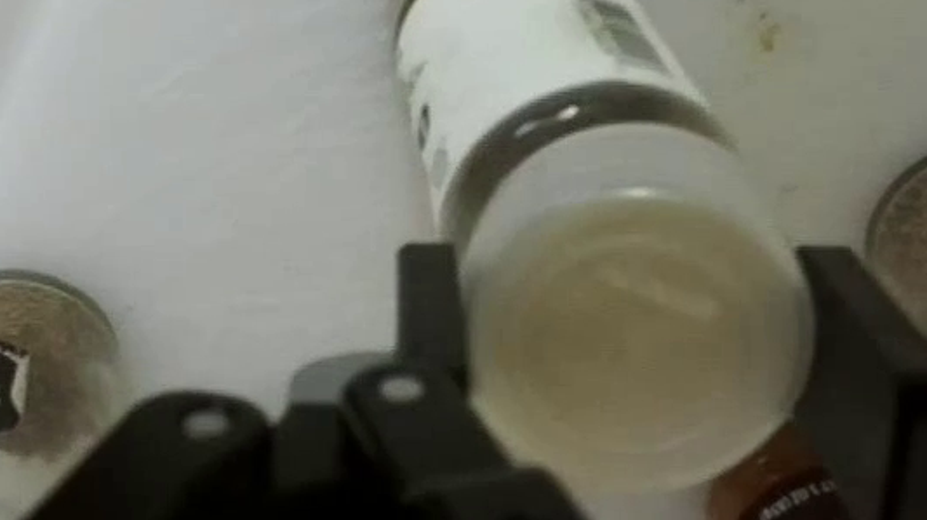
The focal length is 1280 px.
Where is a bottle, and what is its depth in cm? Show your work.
Location: (635, 296)
Opposite edges: (442, 228), (740, 160)
Apparent size = √((740 - 442)² + (228 - 160)²) = 306 px
True size ≈ 4.0 cm
Distance from the camera = focal length · true size / apparent size = 1280 · 4.0 / 306 = 16.7 cm
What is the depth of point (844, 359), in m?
0.148
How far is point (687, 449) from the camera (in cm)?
16.2
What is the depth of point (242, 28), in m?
0.253
